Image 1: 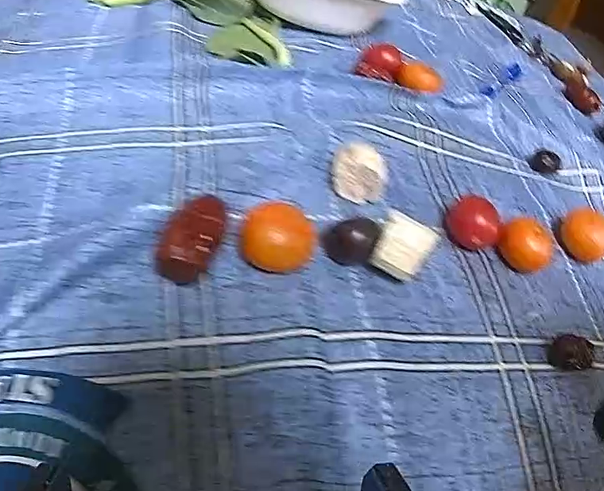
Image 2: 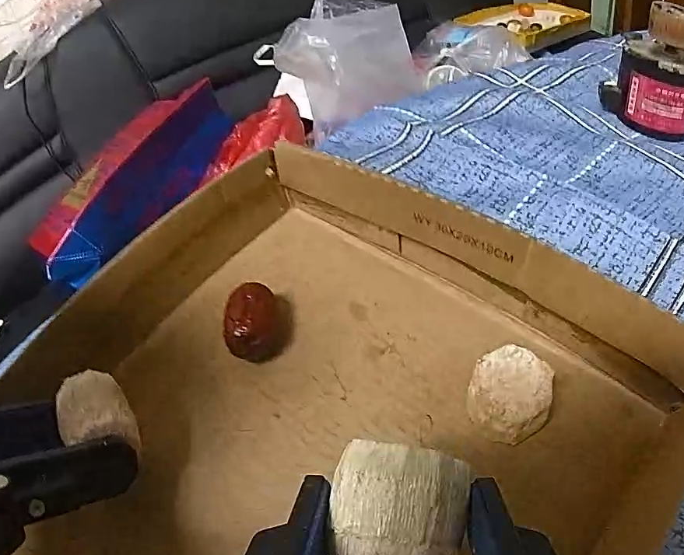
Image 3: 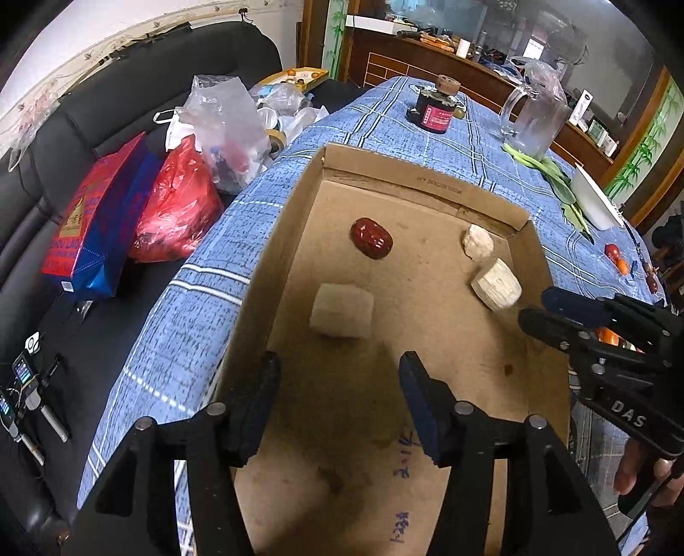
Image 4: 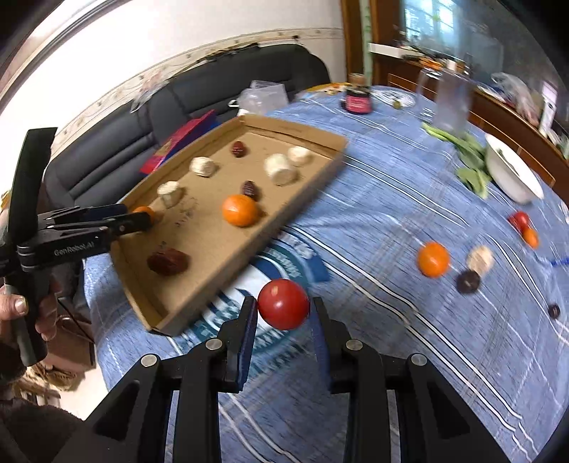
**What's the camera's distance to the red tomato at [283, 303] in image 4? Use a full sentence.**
As far as I can tell, the red tomato at [283, 303] in image 4 is 106 millimeters from the camera.

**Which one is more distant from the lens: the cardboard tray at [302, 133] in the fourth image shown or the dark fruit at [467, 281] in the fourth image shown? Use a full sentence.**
Comparing the cardboard tray at [302, 133] in the fourth image shown with the dark fruit at [467, 281] in the fourth image shown, the object at greater depth is the cardboard tray.

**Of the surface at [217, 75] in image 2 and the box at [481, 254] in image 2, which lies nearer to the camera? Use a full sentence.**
Looking at the surface at [217, 75] in image 2 and the box at [481, 254] in image 2, what sits nearer the lens is the box at [481, 254] in image 2.

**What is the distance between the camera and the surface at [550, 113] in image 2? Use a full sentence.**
The depth at the surface at [550, 113] in image 2 is 269 millimeters.

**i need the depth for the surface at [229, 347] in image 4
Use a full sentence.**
As far as I can tell, the surface at [229, 347] in image 4 is 77 millimeters from the camera.

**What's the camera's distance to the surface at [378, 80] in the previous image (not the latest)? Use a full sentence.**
The distance between the lens and the surface at [378, 80] in the previous image (not the latest) is 849 millimeters.

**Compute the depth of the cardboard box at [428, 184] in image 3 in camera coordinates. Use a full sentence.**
The cardboard box at [428, 184] in image 3 has a depth from the camera of 200 millimeters.

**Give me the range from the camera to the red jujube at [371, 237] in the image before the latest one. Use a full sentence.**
From where the picture was taken, the red jujube at [371, 237] in the image before the latest one is about 168 millimeters away.

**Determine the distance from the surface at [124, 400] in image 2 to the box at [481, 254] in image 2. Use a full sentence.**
In the real scene, the surface at [124, 400] in image 2 and the box at [481, 254] in image 2 are separated by 132 millimeters, point to point.

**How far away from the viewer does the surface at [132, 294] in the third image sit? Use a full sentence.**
The surface at [132, 294] in the third image appears at a camera distance of 452 millimeters.

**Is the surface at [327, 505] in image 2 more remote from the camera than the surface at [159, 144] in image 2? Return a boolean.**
False

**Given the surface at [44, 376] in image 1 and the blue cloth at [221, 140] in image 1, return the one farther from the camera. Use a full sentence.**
Out of the surface at [44, 376] in image 1 and the blue cloth at [221, 140] in image 1, the one further from the camera is the blue cloth at [221, 140] in image 1.

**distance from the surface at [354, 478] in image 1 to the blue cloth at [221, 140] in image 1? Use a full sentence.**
The straight-line distance between the surface at [354, 478] in image 1 and the blue cloth at [221, 140] in image 1 is 197 millimeters.

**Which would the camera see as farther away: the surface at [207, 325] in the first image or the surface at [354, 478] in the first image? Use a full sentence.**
Out of the surface at [207, 325] in the first image and the surface at [354, 478] in the first image, the one further from the camera is the surface at [207, 325] in the first image.

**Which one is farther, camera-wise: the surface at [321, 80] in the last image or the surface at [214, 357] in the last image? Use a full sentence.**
Of the surface at [321, 80] in the last image and the surface at [214, 357] in the last image, the one with the larger depth is the surface at [321, 80] in the last image.

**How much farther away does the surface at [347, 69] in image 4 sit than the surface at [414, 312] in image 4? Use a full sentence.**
Behind the surface at [414, 312] in image 4, at a greater camera distance, sits the surface at [347, 69] in image 4, by 904 millimeters.

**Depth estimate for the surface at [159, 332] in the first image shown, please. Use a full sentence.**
The range from the camera to the surface at [159, 332] in the first image shown is 190 millimeters.

